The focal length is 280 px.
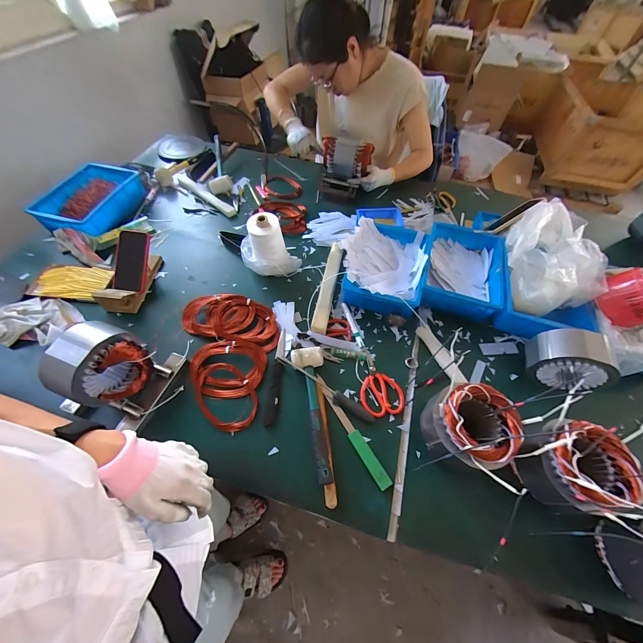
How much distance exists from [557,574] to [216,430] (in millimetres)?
697

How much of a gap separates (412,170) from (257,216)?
27.54 inches

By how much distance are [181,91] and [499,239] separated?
1.549m

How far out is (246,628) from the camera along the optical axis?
93.2 centimetres

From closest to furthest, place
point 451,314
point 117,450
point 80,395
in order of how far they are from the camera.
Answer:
point 117,450, point 80,395, point 451,314

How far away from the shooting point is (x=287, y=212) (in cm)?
95.7

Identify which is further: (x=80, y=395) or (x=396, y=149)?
(x=396, y=149)

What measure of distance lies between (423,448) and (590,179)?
253.7 centimetres

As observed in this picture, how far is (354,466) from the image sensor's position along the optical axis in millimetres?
560

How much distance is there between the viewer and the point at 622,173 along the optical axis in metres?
1.913

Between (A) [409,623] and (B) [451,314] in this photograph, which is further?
(A) [409,623]

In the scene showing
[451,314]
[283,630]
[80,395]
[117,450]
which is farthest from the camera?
[283,630]

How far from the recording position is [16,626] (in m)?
0.165

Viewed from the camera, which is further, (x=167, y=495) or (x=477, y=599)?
(x=477, y=599)

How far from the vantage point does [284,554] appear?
1045 millimetres

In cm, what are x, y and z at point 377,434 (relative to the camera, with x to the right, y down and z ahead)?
(11.9, 24.1, 60.2)

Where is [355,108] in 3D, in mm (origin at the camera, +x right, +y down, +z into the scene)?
(124, -781, 1030)

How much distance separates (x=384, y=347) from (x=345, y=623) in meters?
0.983

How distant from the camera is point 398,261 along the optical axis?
2.642ft

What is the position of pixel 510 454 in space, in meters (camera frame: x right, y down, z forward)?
(0.314, 0.221, 0.466)

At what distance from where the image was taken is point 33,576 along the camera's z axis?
180 mm

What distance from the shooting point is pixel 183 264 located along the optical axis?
0.823 metres

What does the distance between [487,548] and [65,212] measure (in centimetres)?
129.7
